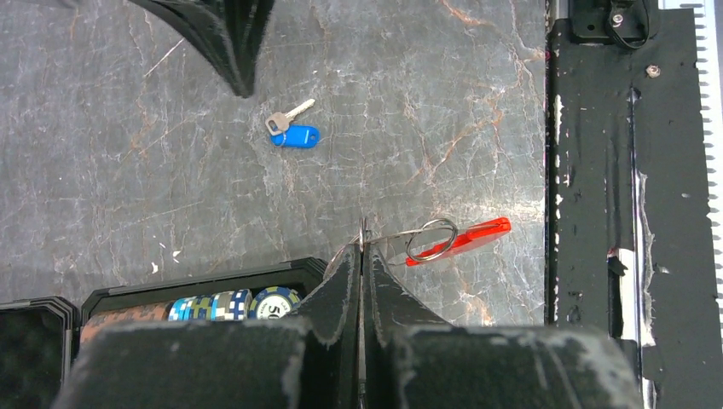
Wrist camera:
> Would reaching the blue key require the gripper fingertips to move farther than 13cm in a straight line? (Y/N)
Y.
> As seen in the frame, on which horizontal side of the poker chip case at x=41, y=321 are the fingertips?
Right.
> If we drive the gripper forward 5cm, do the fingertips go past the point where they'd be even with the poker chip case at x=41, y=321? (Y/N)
Y.
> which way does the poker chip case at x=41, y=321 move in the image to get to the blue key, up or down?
Up.
